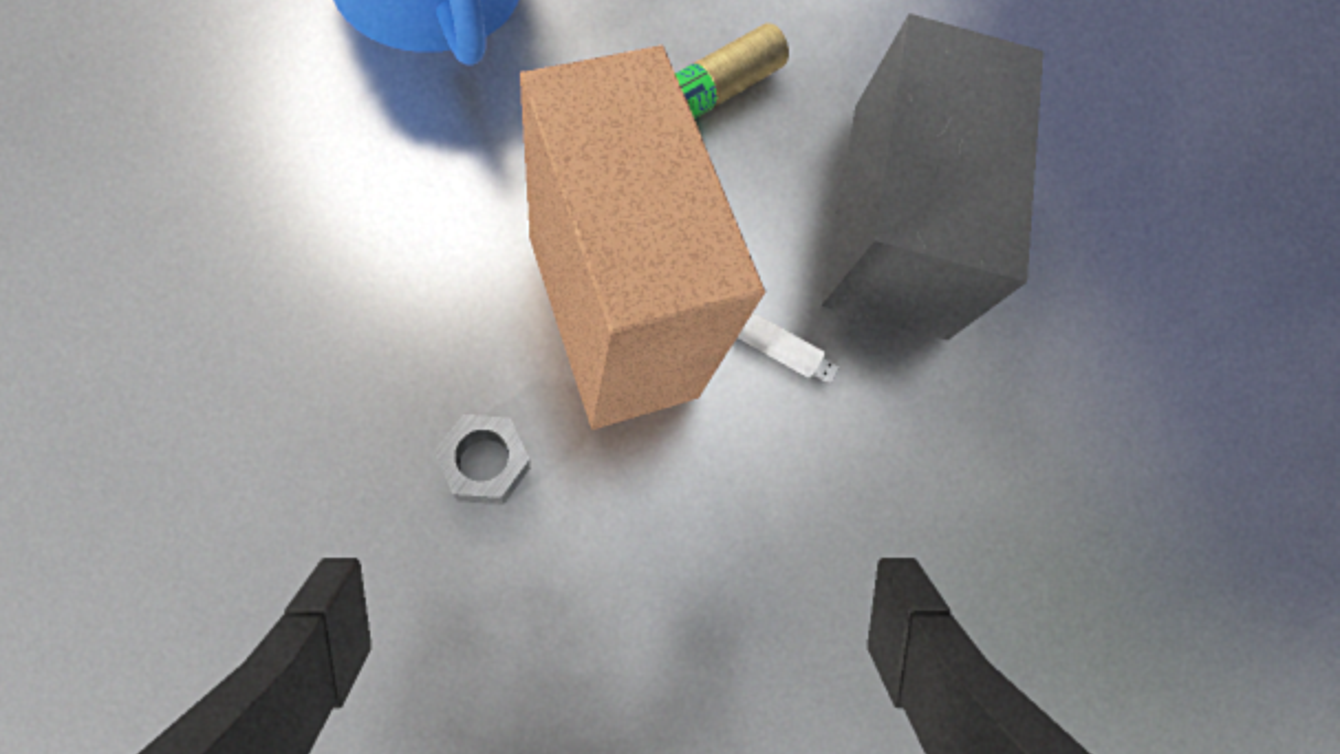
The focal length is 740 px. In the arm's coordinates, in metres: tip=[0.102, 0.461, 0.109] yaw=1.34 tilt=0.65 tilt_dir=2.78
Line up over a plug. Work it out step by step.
Plug: pixel (787, 349)
Where the gripper would land, going straight down: (596, 613)
Offset right in the image ≈ 0.065 m
Offset up in the image ≈ 0.089 m
Image right, in the arm's axes = (cos(yaw), sin(yaw)) = (cos(1.34), sin(1.34)) = (0.229, 0.973)
Image up, in the arm's axes = (-sin(yaw), cos(yaw)) = (-0.973, 0.229)
Move = offset right × image right + offset up × image up = 0.065 × (0.229, 0.973) + 0.089 × (-0.973, 0.229) = (-0.072, 0.084) m
Target = tip + move = (0.102, 0.461) + (-0.072, 0.084) = (0.030, 0.545) m
Length of the move = √((-0.072)² + 0.084²) = 0.111 m
Lined up to begin with (within 0.02 m)? 0.111 ≥ 0.02, so no
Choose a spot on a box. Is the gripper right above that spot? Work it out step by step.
Box: pixel (631, 232)
Where the gripper would land, going straight down: (596, 613)
Offset right in the image ≈ 0.002 m
Offset up in the image ≈ 0.087 m
Image right, in the arm's axes = (cos(yaw), sin(yaw)) = (cos(1.34), sin(1.34)) = (0.229, 0.973)
Image up, in the arm's axes = (-sin(yaw), cos(yaw)) = (-0.973, 0.229)
Move = offset right × image right + offset up × image up = 0.002 × (0.229, 0.973) + 0.087 × (-0.973, 0.229) = (-0.084, 0.022) m
Target = tip + move = (0.102, 0.461) + (-0.084, 0.022) = (0.018, 0.483) m
Length of the move = √((-0.084)² + 0.022²) = 0.087 m
Lined up (within 0.02 m)? 0.087 ≥ 0.02, so no
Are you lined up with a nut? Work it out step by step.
Nut: pixel (463, 442)
Where the gripper would land, going straight down: (596, 613)
Offset right in the image ≈ -0.044 m
Offset up in the image ≈ 0.053 m
Image right, in the arm's axes = (cos(yaw), sin(yaw)) = (cos(1.34), sin(1.34)) = (0.229, 0.973)
Image up, in the arm's axes = (-sin(yaw), cos(yaw)) = (-0.973, 0.229)
Move = offset right × image right + offset up × image up = -0.044 × (0.229, 0.973) + 0.053 × (-0.973, 0.229) = (-0.062, -0.031) m
Target = tip + move = (0.102, 0.461) + (-0.062, -0.031) = (0.040, 0.430) m
Length of the move = √((-0.062)² + (-0.031)²) = 0.069 m
Lined up (within 0.02 m)? 0.069 ≥ 0.02, so no
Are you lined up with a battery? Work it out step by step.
Battery: pixel (732, 67)
Where the gripper would land, going straight down: (596, 613)
Offset right in the image ≈ 0.048 m
Offset up in the image ≈ 0.201 m
Image right, in the arm's axes = (cos(yaw), sin(yaw)) = (cos(1.34), sin(1.34)) = (0.229, 0.973)
Image up, in the arm's axes = (-sin(yaw), cos(yaw)) = (-0.973, 0.229)
Move = offset right × image right + offset up × image up = 0.048 × (0.229, 0.973) + 0.201 × (-0.973, 0.229) = (-0.185, 0.093) m
Target = tip + move = (0.102, 0.461) + (-0.185, 0.093) = (-0.083, 0.554) m
Length of the move = √((-0.185)² + 0.093²) = 0.207 m
Lined up (within 0.02 m)? 0.207 ≥ 0.02, so no
